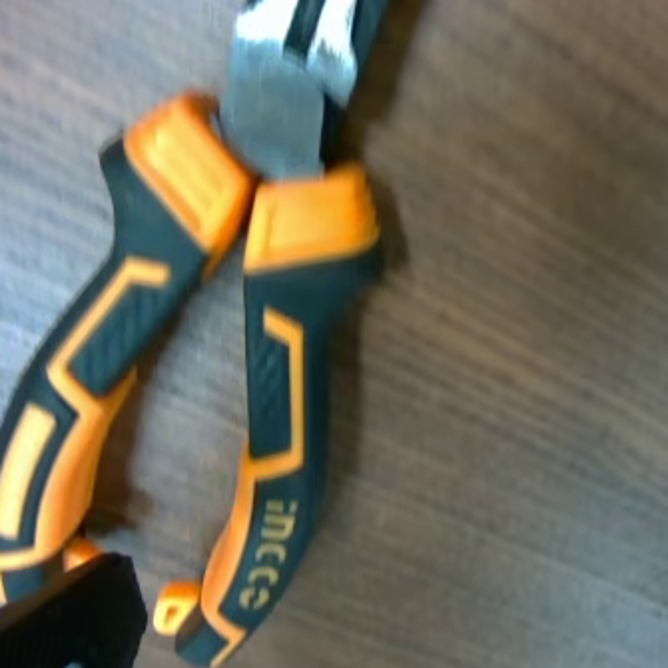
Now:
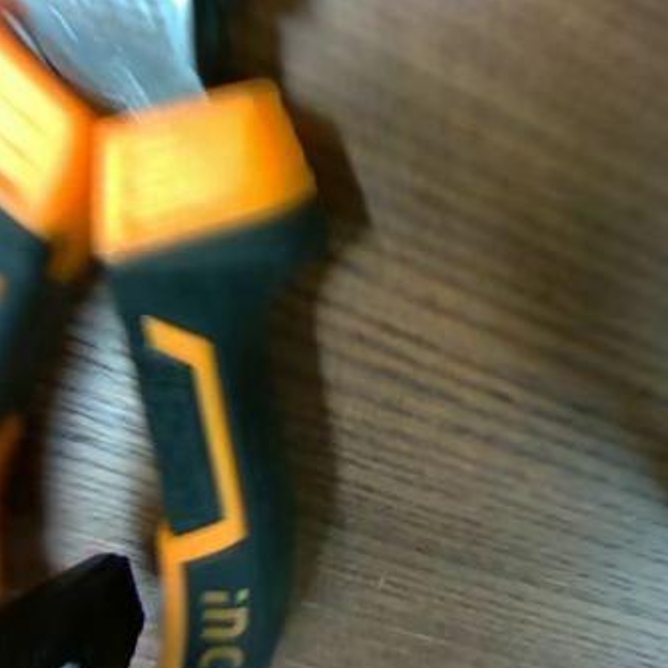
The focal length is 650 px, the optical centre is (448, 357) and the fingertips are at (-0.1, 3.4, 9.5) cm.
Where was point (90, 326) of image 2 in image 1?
[197, 310]
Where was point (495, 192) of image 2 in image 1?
[496, 246]
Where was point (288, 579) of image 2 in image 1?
[319, 506]
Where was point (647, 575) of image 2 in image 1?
[579, 534]
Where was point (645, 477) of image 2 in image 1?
[581, 457]
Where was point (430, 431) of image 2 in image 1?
[430, 408]
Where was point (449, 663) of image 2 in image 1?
[424, 592]
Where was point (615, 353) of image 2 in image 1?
[567, 364]
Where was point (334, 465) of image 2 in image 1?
[358, 428]
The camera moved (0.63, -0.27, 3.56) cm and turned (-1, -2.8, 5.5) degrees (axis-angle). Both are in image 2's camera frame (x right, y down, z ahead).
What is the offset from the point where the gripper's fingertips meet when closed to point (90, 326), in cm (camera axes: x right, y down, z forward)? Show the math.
In image 1: (197, 310)
Lens distortion: small
With the camera's turn undone = (197, 310) rotated by (1, 2.8, -5.5) degrees = (229, 322)
Disparity in x = 229 - 90 = 139 px
Pixels from centre = 229 - 448 = -219 px
Depth = (focal length * move right - pixels from centre * move ahead) / disparity = (650 * 0.63 - (-219) * 3.56) / 139 = (409.5 - (-779.64)) / 139 = 1189.14 / 139 = 8.6 cm
Right of the camera = (x - centre x) * depth / focal length = (90 - 448) * 8.6 / 650 = -4.7 cm
Down from the camera = (y - centre y) * depth / focal length = (326 - 357) * 8.6 / 650 = -0.4 cm
Offset = (right, down, depth) - fingertips = (-4.7, -0.4, 8.6) - (-0.1, 3.4, 9.5) = (-4.6, -3.8, -0.9) cm
Between the fingers? no
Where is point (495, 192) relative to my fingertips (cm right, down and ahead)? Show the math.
In image 1: (496, 246)
Lens distortion: small
With the camera's turn undone = (496, 246) rotated by (1, 2.8, -5.5) degrees = (517, 228)
Disparity in y = 228 - 192 = 36 px
Pixels from centre = 228 - 357 = -129 px
Depth = (focal length * move down - pixels from centre * move ahead) / disparity = (650 * (-0.27) - (-129) * 3.56) / 36 = (-175.5 - (-459.24)) / 36 = 283.74 / 36 = 7.9 cm
Right of the camera = (x - centre x) * depth / focal length = (495 - 448) * 7.9 / 650 = 0.6 cm
Down from the camera = (y - centre y) * depth / focal length = (192 - 357) * 7.9 / 650 = -2.0 cm
Offset = (right, down, depth) - fingertips = (0.6, -2.0, 7.9) - (-0.1, 3.4, 9.5) = (0.7, -5.4, -1.6) cm
Between the fingers? no
